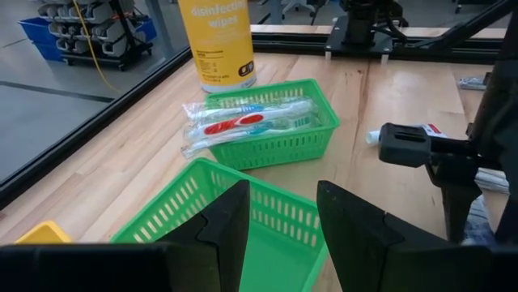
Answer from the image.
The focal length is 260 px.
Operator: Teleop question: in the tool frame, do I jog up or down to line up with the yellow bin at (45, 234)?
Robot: down
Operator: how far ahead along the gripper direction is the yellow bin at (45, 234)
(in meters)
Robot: 0.089 meters
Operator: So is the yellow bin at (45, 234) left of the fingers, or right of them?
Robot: left
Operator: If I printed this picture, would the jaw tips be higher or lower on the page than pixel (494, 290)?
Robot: higher
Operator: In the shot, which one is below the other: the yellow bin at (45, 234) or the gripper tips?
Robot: the yellow bin at (45, 234)
